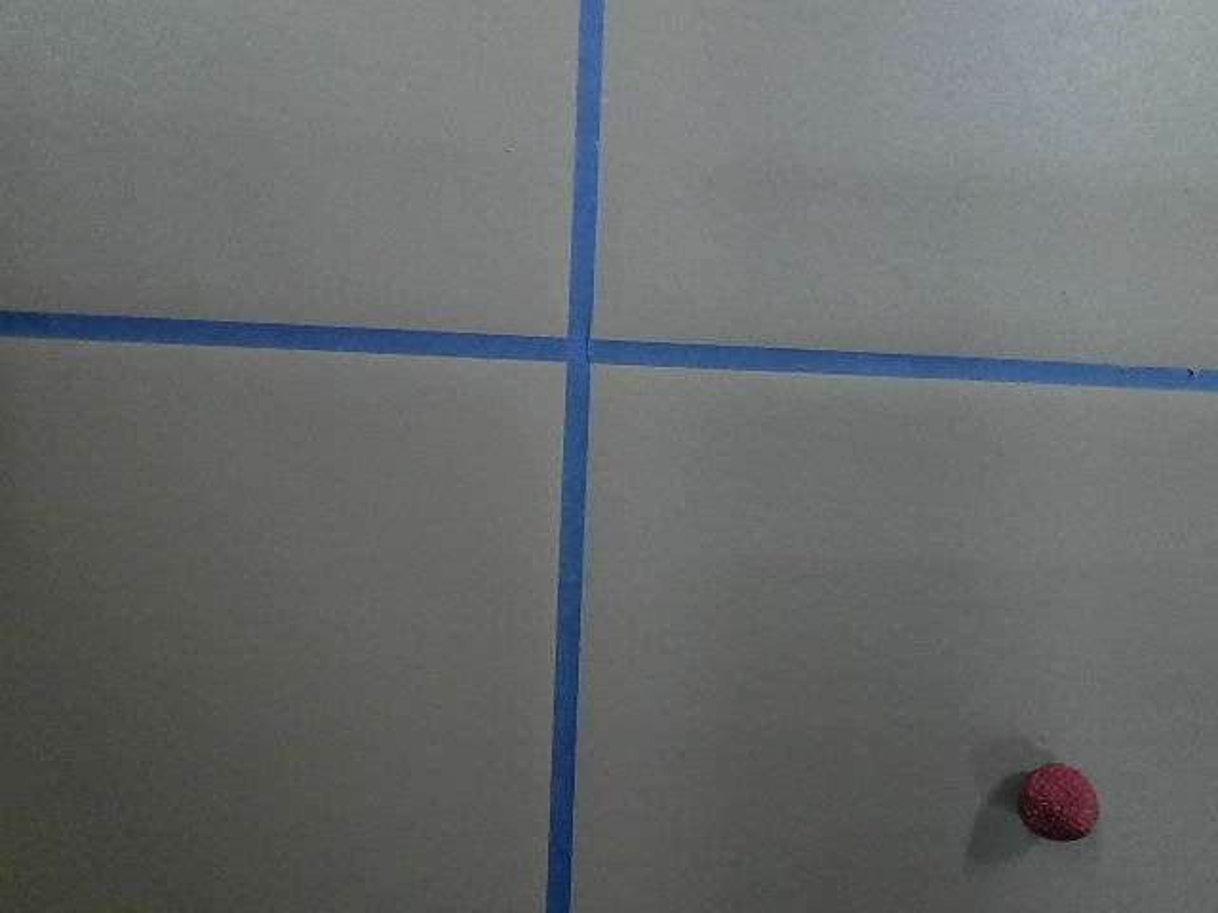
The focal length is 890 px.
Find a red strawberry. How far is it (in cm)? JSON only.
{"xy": [1059, 803], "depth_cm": 35.3}
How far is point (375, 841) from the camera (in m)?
0.358
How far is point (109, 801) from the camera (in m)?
0.349
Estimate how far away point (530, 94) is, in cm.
35.5
